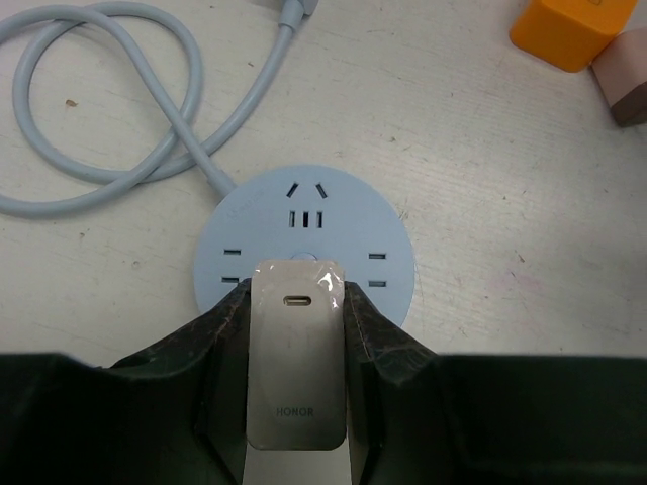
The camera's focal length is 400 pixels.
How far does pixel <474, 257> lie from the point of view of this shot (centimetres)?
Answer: 21.0
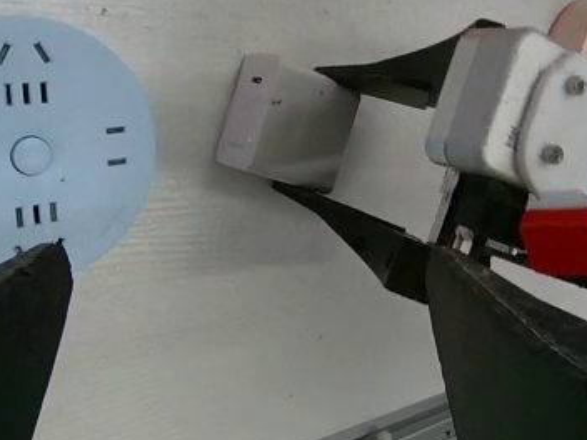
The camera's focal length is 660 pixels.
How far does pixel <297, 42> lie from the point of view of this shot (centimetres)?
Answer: 33.1
